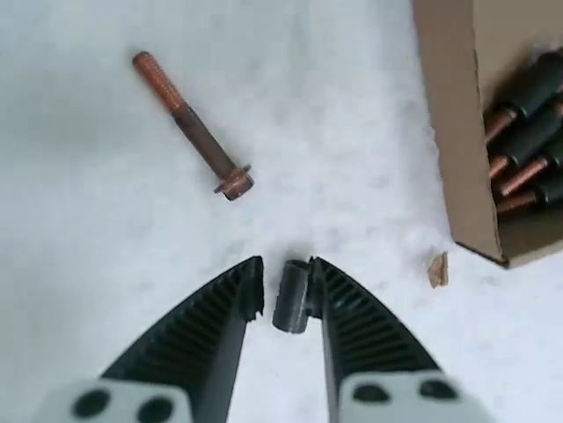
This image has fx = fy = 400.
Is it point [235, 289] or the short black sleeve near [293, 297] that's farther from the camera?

the short black sleeve near [293, 297]

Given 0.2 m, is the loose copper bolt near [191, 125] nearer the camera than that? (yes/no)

yes

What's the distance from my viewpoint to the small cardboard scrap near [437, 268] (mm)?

232 mm

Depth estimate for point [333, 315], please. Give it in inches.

4.1 in

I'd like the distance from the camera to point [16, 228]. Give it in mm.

172 mm

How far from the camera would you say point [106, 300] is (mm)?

187 mm

